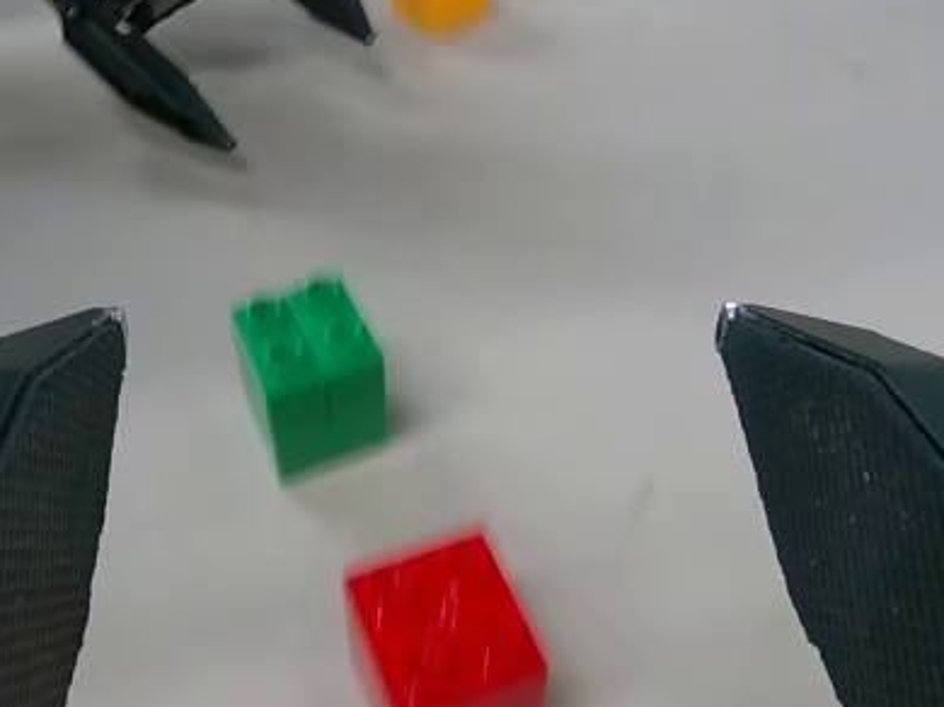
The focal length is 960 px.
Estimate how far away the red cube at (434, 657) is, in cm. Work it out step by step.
Actual size ≈ 3.1 cm
Opposite edges: (375, 679), (528, 624)
Apparent size = √((528 − 375)² + (679 − 624)²) = 163 px
Depth = focal length × actual size ÷ apparent size = 960 × 3.1 ÷ 163 = 18.3 cm
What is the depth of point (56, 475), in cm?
7.9
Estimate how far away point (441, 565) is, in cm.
19.0
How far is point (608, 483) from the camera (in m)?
0.234
